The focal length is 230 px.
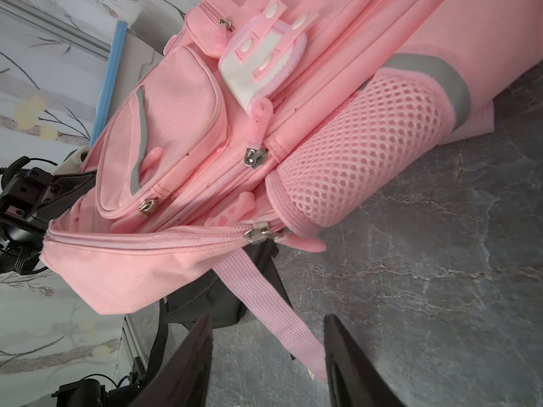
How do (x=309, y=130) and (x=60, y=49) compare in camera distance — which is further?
(x=60, y=49)

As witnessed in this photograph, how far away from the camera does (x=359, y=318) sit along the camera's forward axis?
185 mm

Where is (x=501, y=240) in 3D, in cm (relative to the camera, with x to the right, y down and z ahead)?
(12.6, 1.9, 13.0)

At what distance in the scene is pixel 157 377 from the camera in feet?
0.222

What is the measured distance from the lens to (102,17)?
0.558m

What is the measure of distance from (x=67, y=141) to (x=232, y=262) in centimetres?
75.4

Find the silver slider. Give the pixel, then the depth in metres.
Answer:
(257, 235), 0.120 metres

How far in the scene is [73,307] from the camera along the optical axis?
0.652m

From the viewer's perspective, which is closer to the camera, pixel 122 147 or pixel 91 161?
pixel 122 147

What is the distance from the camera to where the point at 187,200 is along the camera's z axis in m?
0.164

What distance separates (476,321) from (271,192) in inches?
5.31

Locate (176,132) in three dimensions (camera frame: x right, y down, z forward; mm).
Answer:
(-75, -52, 176)

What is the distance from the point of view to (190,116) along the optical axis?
17.1 cm

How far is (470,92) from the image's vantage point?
0.099 m

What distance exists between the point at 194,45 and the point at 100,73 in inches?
26.50

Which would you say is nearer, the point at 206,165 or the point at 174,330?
the point at 206,165

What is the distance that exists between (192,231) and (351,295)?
137mm

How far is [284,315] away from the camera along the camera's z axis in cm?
16.2
